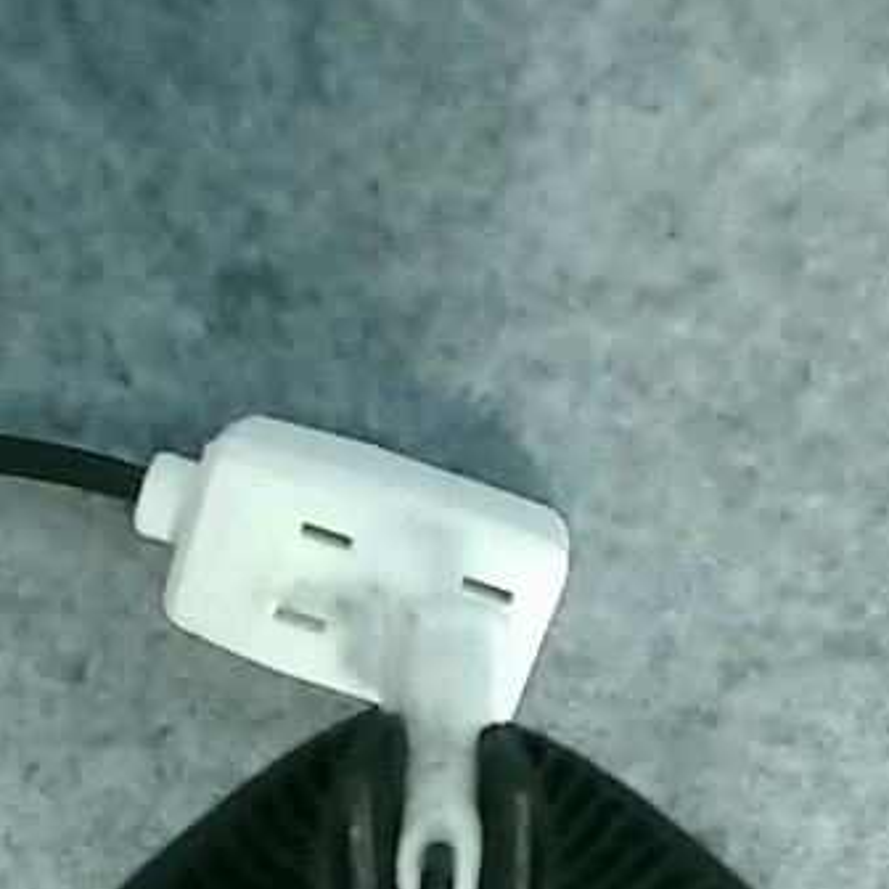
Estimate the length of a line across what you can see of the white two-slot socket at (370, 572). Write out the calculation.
Actual size ≈ 5.1 cm
Edge pixels: (142, 497), (546, 631)
Apparent size = √((546 - 142)² + (631 - 497)²) = 426 px
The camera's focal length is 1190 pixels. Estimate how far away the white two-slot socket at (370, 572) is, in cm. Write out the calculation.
Distance = focal length × actual size / apparent size = 1190 × 5.1 / 426 = 14.2 cm
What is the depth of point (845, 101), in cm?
13.3
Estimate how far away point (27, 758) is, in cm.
16.9
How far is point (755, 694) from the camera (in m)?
0.164
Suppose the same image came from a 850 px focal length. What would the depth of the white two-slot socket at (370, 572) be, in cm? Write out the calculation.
Distance = focal length × actual size / apparent size = 850 × 5.1 / 426 = 10.2 cm
